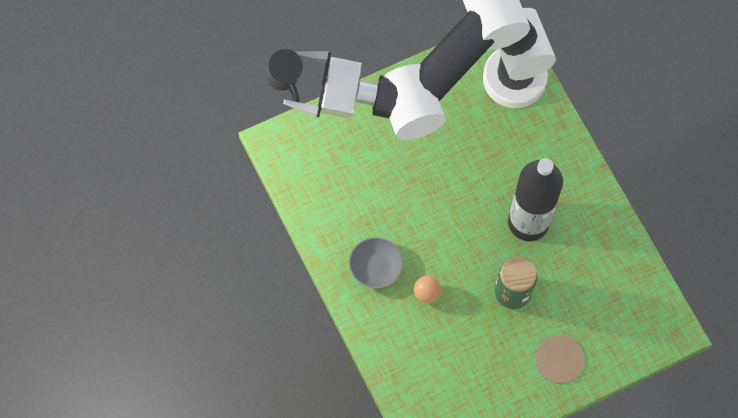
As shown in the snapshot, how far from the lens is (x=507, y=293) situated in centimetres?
404.4

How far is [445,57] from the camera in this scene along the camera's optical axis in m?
3.904

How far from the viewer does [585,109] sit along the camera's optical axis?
5.324m

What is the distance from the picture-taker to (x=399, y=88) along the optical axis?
3.892m

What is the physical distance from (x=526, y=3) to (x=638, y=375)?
1.627 metres

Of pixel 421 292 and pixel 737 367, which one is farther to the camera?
pixel 737 367

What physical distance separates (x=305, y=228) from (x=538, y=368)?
1.853 feet

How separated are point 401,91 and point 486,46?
19.5 cm

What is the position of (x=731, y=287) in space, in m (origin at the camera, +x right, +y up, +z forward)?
(0.936, -0.203, 5.154)

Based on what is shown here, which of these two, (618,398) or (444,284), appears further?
(618,398)

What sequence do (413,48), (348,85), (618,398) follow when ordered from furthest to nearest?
(413,48), (618,398), (348,85)

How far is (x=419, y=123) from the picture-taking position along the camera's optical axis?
3891 mm

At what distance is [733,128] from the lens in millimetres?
5317

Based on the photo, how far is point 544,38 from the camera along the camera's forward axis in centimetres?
411.4

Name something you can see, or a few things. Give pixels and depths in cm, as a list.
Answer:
- ball (427, 289): 407.5 cm
- bowl (375, 262): 414.7 cm

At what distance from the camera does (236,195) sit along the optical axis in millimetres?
5202

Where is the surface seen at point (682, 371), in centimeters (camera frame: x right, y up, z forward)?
(79.7, -41.2, 506.9)

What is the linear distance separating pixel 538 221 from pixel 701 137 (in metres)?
1.363
